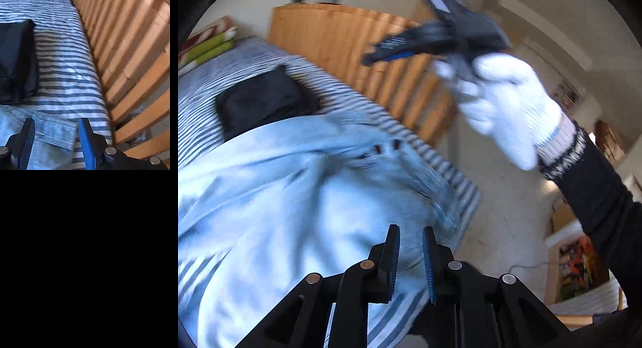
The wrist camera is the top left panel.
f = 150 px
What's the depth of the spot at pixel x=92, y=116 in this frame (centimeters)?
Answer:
32.6 cm
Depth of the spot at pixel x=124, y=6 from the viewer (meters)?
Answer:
0.305 m
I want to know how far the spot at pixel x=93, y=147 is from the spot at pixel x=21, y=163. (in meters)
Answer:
0.040 m
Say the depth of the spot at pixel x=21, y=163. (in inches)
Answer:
2.6 in
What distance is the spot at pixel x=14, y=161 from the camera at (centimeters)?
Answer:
6.3 cm
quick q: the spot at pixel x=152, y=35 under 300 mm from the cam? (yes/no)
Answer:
Yes
